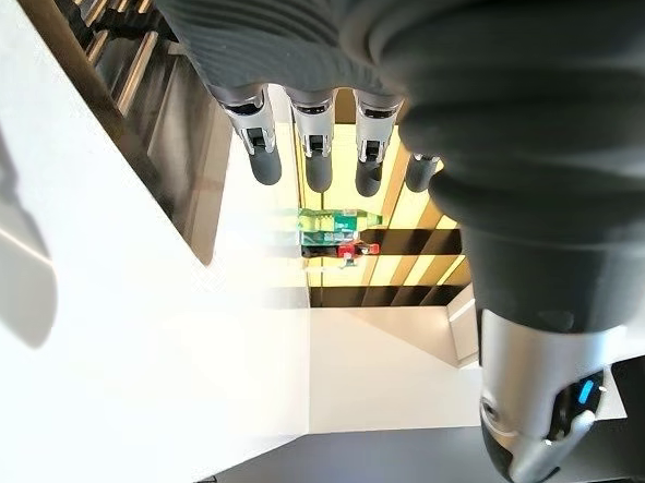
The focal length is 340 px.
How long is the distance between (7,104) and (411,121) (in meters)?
0.095

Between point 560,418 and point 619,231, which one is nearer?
point 619,231

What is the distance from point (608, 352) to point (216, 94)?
13.6 cm

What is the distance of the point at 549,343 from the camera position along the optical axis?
3.30 inches

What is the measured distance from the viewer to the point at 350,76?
99 millimetres

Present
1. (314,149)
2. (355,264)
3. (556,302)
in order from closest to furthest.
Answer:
(556,302) → (314,149) → (355,264)

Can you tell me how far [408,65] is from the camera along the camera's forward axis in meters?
0.063

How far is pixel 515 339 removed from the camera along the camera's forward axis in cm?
8.9

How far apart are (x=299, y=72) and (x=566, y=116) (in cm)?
6.9

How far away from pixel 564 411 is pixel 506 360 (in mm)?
27

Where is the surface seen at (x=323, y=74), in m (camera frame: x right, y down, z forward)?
(0.000, -0.046, 0.098)

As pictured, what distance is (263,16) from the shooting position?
0.259 ft

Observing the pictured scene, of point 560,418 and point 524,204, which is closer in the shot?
point 524,204

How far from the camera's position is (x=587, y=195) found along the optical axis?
0.058m

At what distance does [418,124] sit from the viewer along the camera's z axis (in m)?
0.068

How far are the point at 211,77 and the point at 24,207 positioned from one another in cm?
5.9

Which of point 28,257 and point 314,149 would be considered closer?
point 28,257

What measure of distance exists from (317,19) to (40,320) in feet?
0.319

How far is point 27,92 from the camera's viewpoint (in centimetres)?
9.3

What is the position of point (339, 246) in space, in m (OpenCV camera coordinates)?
(0.049, 0.016, 0.944)

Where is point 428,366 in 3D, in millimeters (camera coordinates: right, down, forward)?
(406, 481, 1268)

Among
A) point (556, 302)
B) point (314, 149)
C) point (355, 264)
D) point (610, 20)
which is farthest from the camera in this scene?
point (355, 264)

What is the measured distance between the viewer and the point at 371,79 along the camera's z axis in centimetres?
10.2
